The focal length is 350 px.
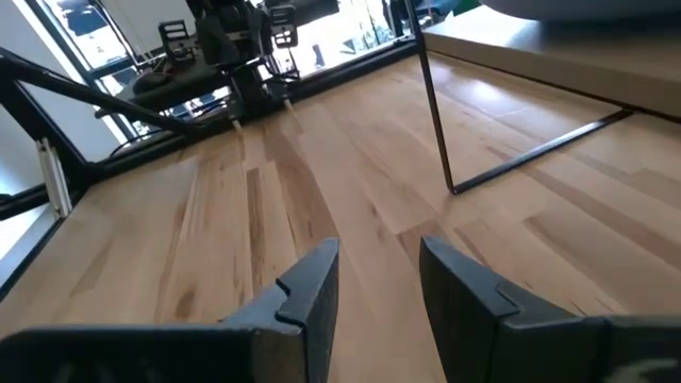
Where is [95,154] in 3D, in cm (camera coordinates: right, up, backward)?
(-55.2, 8.1, -74.8)

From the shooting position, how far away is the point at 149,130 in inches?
29.21

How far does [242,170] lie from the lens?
0.51 m

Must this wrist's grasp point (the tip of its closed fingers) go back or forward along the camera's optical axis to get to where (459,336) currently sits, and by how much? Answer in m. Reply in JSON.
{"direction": "back", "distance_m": 0.035}

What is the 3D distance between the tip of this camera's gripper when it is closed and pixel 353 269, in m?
0.18

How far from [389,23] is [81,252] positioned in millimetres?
2859

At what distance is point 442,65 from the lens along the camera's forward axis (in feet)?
2.05

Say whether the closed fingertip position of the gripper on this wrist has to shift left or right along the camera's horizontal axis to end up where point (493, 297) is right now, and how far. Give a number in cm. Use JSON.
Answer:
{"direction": "right", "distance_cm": 1.8}

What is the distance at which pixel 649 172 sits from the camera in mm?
276

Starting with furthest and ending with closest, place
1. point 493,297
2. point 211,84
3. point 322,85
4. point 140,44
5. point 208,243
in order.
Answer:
point 140,44 > point 211,84 > point 322,85 > point 208,243 > point 493,297

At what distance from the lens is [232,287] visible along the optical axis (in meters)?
0.31

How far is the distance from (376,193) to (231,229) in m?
0.17

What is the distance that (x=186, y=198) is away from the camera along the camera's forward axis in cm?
49.0

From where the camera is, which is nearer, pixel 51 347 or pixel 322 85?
pixel 51 347

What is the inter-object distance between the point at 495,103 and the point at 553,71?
1.048 ft

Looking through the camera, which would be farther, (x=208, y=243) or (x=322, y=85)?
(x=322, y=85)

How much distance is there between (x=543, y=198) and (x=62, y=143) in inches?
30.10

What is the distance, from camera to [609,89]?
130mm

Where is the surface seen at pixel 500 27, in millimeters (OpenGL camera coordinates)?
(92, 99, -206)

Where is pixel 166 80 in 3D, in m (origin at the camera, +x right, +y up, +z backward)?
(-0.511, 0.315, -0.967)

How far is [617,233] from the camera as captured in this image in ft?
0.79

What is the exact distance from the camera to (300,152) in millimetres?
499

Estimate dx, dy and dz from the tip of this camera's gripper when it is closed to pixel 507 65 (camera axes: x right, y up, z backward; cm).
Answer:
(7.3, 8.5, -7.1)

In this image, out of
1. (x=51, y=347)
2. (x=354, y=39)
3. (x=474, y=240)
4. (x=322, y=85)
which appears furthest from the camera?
(x=354, y=39)

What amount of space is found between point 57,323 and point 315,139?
1.209 feet

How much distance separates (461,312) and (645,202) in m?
0.27

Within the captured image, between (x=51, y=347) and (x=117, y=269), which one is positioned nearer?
(x=51, y=347)
